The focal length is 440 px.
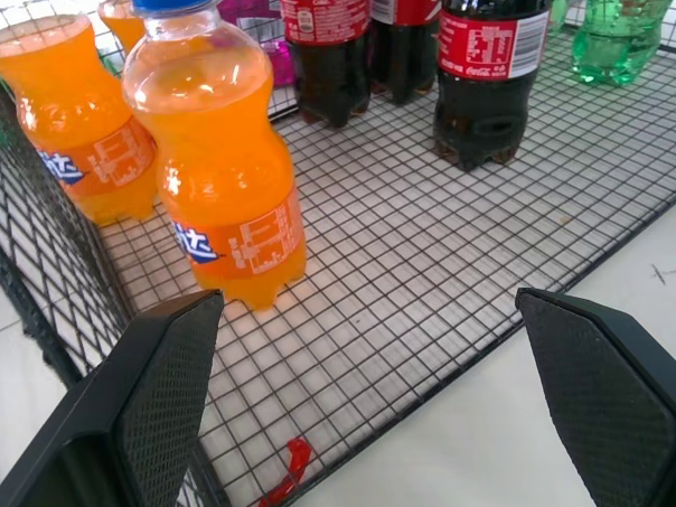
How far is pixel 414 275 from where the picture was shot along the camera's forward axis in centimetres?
24.8

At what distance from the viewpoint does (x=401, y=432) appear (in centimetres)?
18.9

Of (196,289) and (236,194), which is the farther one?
(196,289)

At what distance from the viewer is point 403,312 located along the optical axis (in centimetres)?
23.3

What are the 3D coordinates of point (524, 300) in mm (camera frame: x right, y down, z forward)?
(43, 11, 103)

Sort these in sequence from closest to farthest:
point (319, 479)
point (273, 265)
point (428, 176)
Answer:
point (319, 479)
point (273, 265)
point (428, 176)

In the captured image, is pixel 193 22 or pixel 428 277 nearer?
pixel 193 22

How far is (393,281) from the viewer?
24.9 cm

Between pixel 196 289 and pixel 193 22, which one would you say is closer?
pixel 193 22

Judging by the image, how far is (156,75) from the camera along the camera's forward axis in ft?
0.51

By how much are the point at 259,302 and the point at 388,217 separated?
0.10 meters

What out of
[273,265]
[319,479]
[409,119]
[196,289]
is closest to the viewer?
[319,479]

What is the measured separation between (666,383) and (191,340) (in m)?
0.08

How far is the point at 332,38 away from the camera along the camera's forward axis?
0.30m

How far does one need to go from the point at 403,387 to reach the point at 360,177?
161 mm

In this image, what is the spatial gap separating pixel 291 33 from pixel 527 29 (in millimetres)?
150

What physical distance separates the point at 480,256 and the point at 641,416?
196 mm

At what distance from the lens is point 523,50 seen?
0.25 metres

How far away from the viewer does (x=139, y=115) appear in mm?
160

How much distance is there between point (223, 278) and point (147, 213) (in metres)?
0.12

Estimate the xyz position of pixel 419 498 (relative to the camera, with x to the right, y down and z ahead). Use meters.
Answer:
(0.032, 0.096, 0.171)

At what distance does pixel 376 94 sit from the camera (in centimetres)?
38.4

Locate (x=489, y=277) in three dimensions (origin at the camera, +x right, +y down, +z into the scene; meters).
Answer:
(0.083, 0.013, 0.244)
